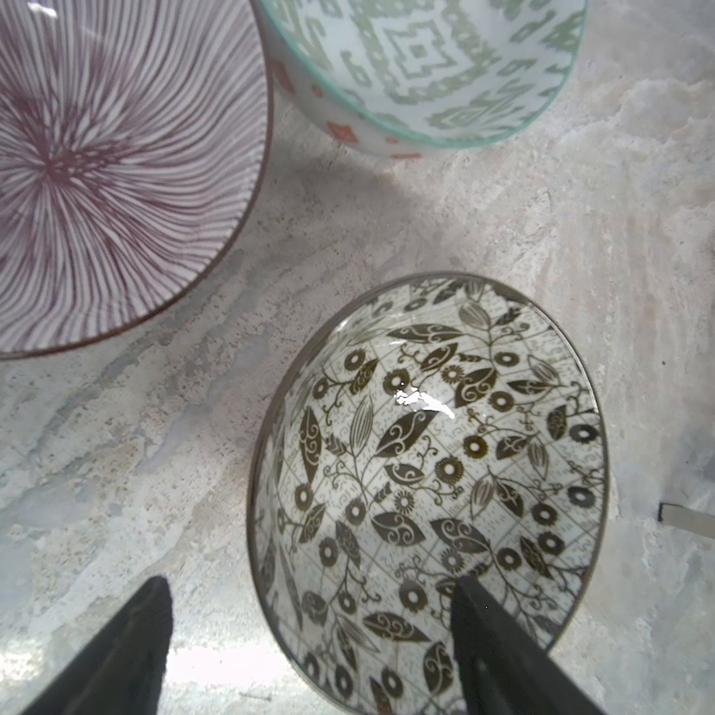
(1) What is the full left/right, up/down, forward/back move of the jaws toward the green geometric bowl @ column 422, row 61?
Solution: Right 4.4 cm; up 11.8 cm; forward 13.2 cm.
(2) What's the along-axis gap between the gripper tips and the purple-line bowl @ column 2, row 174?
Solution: 6.5 cm.
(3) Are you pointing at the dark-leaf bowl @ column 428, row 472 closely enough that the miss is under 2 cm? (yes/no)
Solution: No.
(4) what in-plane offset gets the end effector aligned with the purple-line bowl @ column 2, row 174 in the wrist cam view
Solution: Left 8.8 cm; up 8.2 cm.
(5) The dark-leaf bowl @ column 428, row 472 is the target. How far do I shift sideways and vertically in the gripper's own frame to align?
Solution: Right 4.7 cm; down 2.3 cm.
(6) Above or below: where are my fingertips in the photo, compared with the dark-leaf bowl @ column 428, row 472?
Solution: Below.
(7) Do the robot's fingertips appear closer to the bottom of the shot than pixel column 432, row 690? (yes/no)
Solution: No.
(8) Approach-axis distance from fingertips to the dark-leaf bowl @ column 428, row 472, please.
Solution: 6.7 cm.
